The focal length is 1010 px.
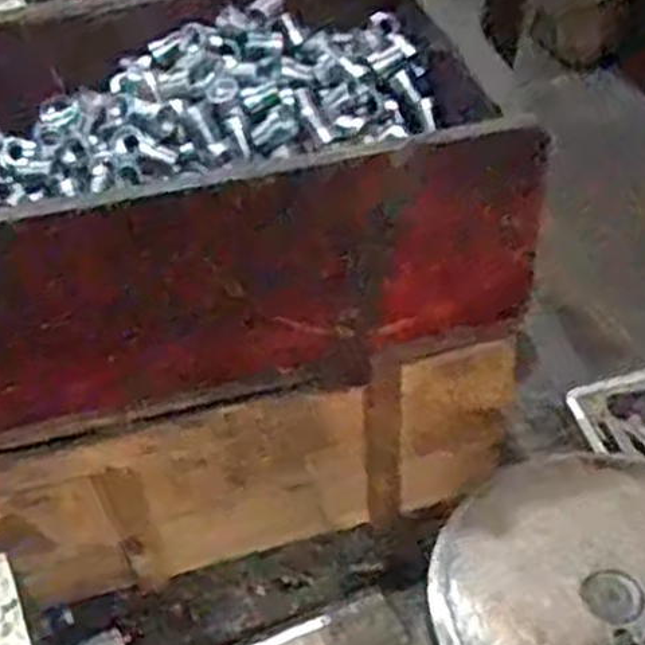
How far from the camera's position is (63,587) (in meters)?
0.640

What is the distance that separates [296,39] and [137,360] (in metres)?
0.254

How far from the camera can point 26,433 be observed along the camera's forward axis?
58.3cm

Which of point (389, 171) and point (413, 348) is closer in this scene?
point (389, 171)

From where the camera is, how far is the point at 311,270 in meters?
0.567

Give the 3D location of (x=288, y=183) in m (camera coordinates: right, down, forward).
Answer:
(-0.018, -0.072, 0.530)

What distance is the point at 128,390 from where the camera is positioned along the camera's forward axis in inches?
23.25

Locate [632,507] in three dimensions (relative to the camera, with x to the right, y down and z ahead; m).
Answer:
(0.173, 0.103, 0.564)

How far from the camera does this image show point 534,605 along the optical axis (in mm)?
524

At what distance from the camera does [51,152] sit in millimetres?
638

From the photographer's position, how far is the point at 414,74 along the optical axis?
2.161 feet

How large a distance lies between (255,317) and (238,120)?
0.417ft

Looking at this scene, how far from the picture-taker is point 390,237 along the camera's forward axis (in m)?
0.560

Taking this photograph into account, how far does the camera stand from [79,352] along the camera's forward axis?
1.857 feet

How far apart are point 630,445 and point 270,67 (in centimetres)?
37.4

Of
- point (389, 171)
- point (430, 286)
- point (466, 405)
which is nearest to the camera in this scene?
point (389, 171)

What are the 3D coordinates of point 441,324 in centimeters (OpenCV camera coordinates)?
(7.2, 0.1, 61.4)

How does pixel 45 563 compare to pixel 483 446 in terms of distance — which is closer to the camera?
pixel 45 563

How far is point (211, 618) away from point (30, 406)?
0.712 ft

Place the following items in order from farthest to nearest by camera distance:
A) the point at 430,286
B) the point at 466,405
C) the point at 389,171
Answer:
the point at 466,405, the point at 430,286, the point at 389,171

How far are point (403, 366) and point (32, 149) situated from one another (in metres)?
0.273

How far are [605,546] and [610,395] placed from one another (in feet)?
0.788

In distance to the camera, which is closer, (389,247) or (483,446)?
(389,247)
